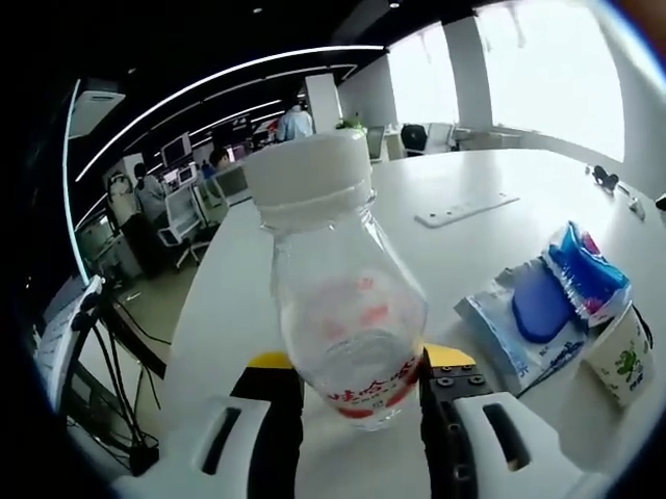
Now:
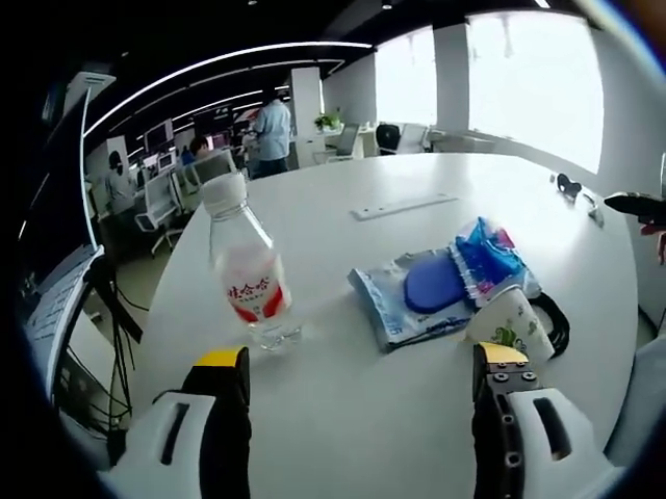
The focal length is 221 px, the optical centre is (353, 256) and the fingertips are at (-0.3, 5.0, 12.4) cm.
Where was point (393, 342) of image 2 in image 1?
[525, 387]
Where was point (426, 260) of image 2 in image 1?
[526, 275]
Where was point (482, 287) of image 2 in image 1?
[590, 305]
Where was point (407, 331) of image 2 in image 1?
[533, 369]
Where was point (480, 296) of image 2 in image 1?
[591, 316]
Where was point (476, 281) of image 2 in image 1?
[582, 297]
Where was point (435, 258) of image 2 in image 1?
[533, 272]
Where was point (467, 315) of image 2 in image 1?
[579, 338]
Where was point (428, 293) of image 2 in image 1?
[541, 318]
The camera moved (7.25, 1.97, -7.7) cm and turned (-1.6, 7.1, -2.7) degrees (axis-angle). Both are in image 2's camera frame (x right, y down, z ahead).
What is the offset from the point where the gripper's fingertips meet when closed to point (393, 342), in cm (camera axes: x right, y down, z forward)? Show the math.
Same point in image 1: (525, 387)
Lens distortion: too large to triangulate
Depth by eye ≈ 20.3 cm
Right of the camera ≈ 4.0 cm
Down from the camera ≈ 8.5 cm
From the fingertips = (right, down, depth) - fingertips = (4.0, 8.5, 20.3) - (-0.3, 5.0, 12.4) = (4.3, 3.5, 7.9) cm
Between the fingers? no
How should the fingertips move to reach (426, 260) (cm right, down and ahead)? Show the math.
Same point in image 1: (526, 275)
Lens distortion: too large to triangulate
Depth by eye ≈ 30.1 cm
Right of the camera ≈ 10.3 cm
Down from the camera ≈ 0.6 cm
From the fingertips = (right, down, depth) - fingertips = (10.3, 0.6, 30.1) - (-0.3, 5.0, 12.4) = (10.6, -4.4, 17.7) cm
Between the fingers? no
